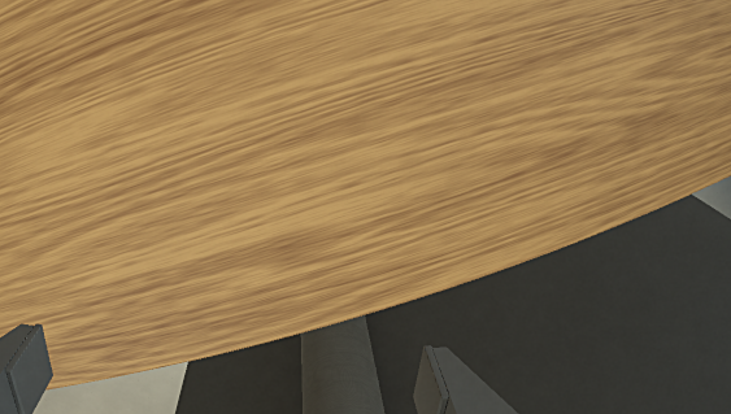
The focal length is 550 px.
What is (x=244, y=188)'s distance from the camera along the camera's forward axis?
0.19 meters

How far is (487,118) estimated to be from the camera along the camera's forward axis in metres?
0.19

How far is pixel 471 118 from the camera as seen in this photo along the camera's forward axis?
0.635ft

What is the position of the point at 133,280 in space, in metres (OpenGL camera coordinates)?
(-0.091, -0.030, -0.202)

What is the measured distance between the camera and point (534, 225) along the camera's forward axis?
21.4 centimetres

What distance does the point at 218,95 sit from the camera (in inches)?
7.04

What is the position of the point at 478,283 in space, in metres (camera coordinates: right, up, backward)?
(0.157, -0.106, -0.750)

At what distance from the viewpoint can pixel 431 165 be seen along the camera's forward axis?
0.651 ft

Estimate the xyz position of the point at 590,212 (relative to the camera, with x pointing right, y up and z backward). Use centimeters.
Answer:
(9.3, -0.3, -21.6)

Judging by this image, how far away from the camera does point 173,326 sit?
212mm

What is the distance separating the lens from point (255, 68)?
17.7 cm

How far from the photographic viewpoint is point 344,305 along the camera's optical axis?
8.54 inches
